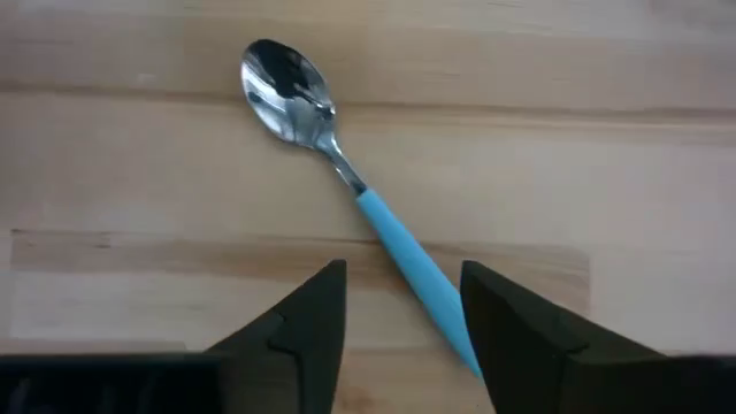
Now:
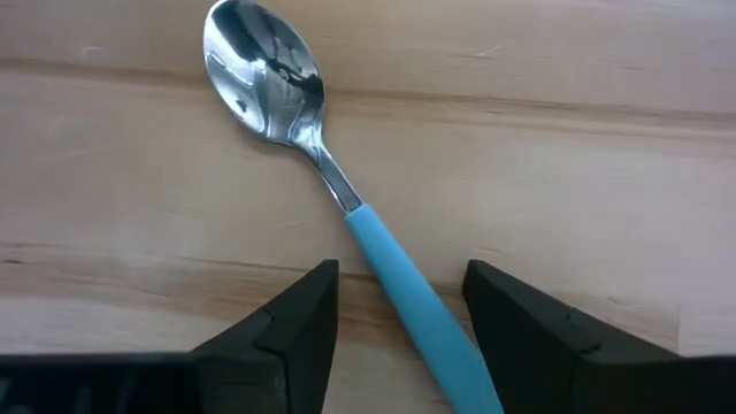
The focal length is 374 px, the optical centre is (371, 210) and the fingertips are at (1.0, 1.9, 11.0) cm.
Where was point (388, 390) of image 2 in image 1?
[393, 321]
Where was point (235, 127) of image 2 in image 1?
[265, 135]
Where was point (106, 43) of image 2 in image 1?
[158, 70]
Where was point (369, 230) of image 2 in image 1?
[373, 208]
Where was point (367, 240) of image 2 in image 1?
[372, 217]
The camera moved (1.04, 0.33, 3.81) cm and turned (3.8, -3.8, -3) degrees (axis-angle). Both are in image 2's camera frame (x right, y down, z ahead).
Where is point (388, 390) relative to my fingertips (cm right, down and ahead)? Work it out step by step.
Same point in image 1: (393, 321)
Lens distortion: small
With the camera's turn undone = (393, 321) rotated by (-3.8, 3.8, 3) degrees = (412, 351)
Shift in y = 351 − 390 = -39 px
Pixels from centre = 351 − 210 = 141 px
Depth = (focal length × move down − pixels from centre × move ahead) / shift = (374 × 0.33 − 141 × 3.81) / (-39) = (123.42 − 537.21) / (-39) = -413.79 / (-39) = 10.6 cm
Right of the camera = (x − centre x) × depth / focal length = (388 − 371) × 10.6 / 374 = 0.5 cm
Down from the camera = (y − centre y) × depth / focal length = (390 − 210) × 10.6 / 374 = 5.1 cm
From the fingertips = (right, down, depth) − fingertips = (0.5, 5.1, 10.6) − (1.0, 1.9, 11.0) = (-0.5, 3.2, -0.4) cm
Between the fingers? no
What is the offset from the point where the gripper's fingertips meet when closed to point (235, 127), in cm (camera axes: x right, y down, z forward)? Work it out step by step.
Same point in image 1: (265, 135)
Lens distortion: small
With the camera's turn undone = (265, 135) rotated by (-3.8, 3.8, 3) degrees = (296, 157)
Shift in x = 296 − 235 = 61 px
Pixels from centre = 296 − 371 = -75 px
Depth = (focal length × move right − pixels from centre × move ahead) / shift = (374 × 1.04 − (-75) × 3.81) / 61 = (388.96 − (-285.75)) / 61 = 674.71 / 61 = 11.1 cm
Right of the camera = (x − centre x) × depth / focal length = (235 − 371) × 11.1 / 374 = -4.0 cm
Down from the camera = (y − centre y) × depth / focal length = (127 − 210) × 11.1 / 374 = -2.5 cm
From the fingertips = (right, down, depth) − fingertips = (-4.0, -2.5, 11.1) − (1.0, 1.9, 11.0) = (-5.0, -4.4, 0.1) cm
Between the fingers? no
